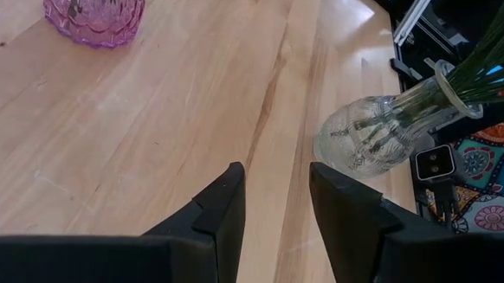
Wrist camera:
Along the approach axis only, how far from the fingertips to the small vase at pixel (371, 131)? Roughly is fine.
The small vase at pixel (371, 131): 13 centimeters.
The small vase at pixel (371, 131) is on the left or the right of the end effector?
For the small vase at pixel (371, 131), it's right.
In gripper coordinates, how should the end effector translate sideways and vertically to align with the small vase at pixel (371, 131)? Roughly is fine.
The gripper should go 9 centimeters right and 3 centimeters down.
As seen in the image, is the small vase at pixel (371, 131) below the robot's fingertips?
No.
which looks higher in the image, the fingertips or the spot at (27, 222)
In the image, the fingertips appear higher than the spot at (27, 222).
